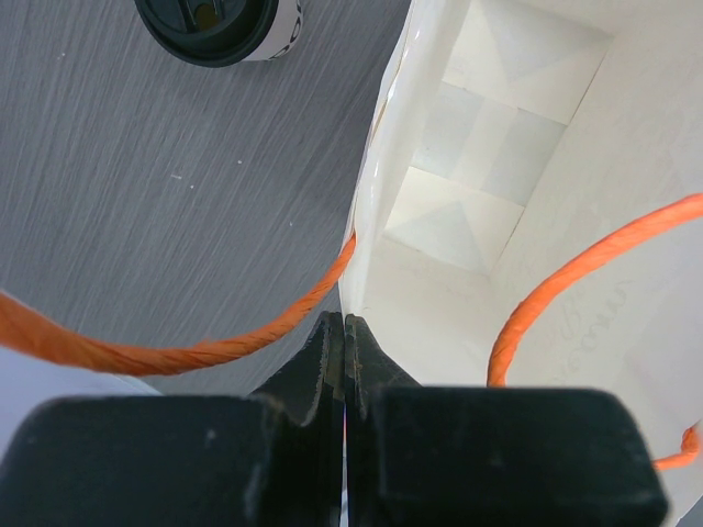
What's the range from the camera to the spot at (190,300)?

It's roughly 0.453 metres from the lens.

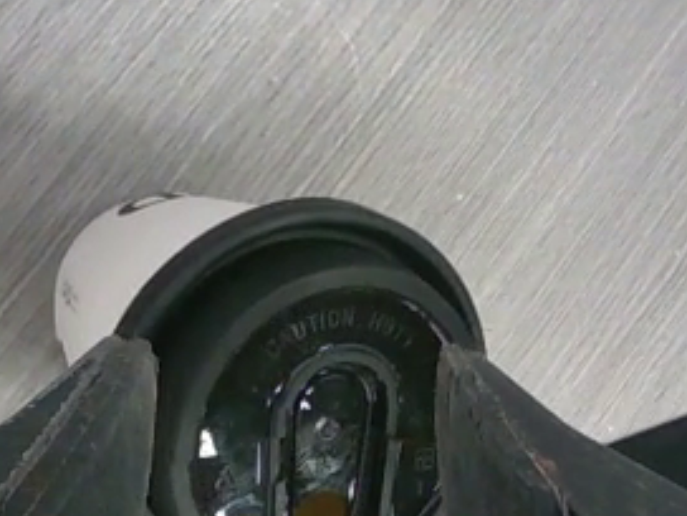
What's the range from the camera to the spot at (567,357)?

It's roughly 0.388 metres from the lens.

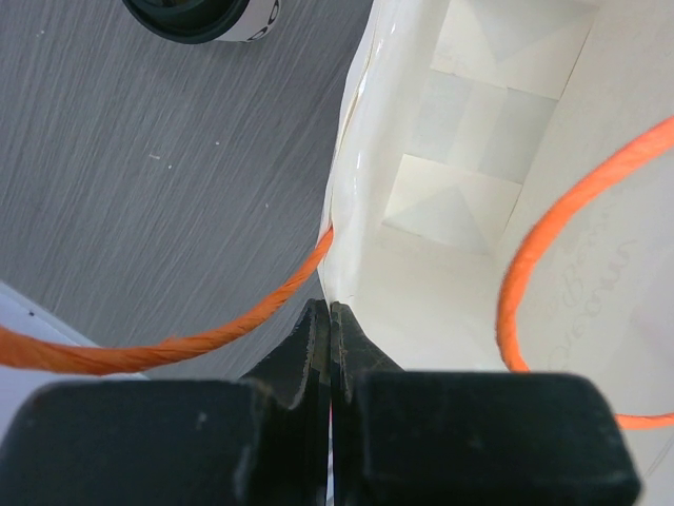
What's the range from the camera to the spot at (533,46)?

It's roughly 0.314 metres from the lens.

